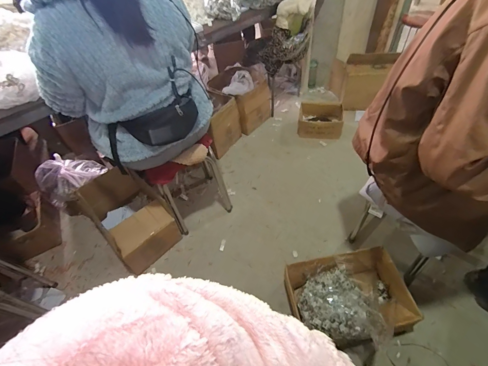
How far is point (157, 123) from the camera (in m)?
0.868
